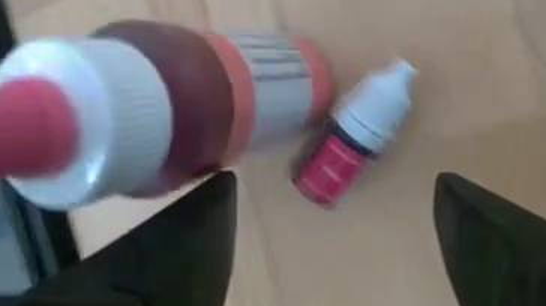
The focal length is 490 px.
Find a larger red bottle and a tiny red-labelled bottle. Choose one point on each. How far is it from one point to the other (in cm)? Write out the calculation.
Larger red bottle: pixel (117, 111), depth ~ 7.4 cm
Tiny red-labelled bottle: pixel (357, 132), depth ~ 13.9 cm
Offset across the image ~ 4.5 cm
Depth offset = 13.9 - 7.4 = 6.5 cm
Straight-line distance = sqrt(offset across the image**2 + depth offset**2) = sqrt(4.5**2 + 6.5**2) = 7.9 cm
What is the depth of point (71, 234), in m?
0.210
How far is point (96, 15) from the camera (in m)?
0.188
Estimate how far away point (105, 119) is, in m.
0.073
